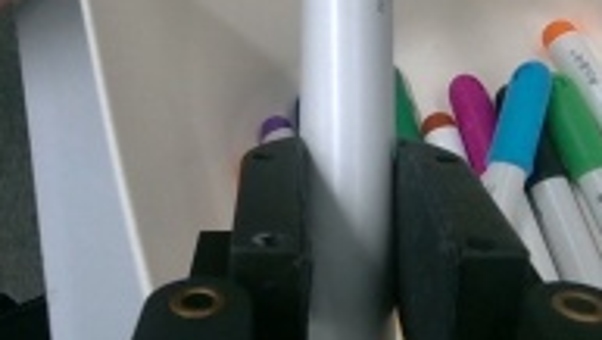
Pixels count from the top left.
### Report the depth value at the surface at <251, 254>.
8 cm.

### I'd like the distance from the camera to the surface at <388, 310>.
10 cm.

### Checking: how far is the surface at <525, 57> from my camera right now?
29 cm.

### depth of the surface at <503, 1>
29 cm.

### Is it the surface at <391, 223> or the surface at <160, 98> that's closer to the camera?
The surface at <391, 223>.

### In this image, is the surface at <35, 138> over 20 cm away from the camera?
Yes.

